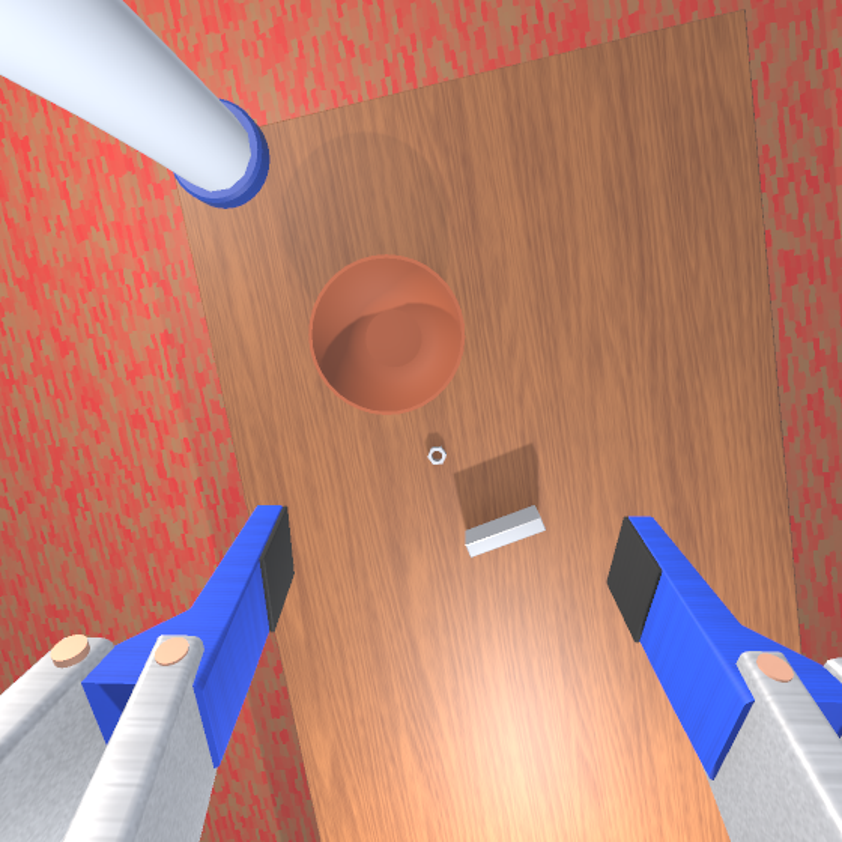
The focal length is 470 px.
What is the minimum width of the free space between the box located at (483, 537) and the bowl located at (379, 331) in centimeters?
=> 13.5 cm
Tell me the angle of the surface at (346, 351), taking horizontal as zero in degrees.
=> 44°
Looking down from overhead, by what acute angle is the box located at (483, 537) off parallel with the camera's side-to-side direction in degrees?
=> 23°
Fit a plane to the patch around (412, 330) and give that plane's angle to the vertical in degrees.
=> 89°
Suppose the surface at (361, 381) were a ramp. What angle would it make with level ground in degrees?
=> 50°
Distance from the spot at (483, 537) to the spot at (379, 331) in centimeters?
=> 21.7 cm
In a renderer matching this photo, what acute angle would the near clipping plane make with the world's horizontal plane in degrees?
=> 9°
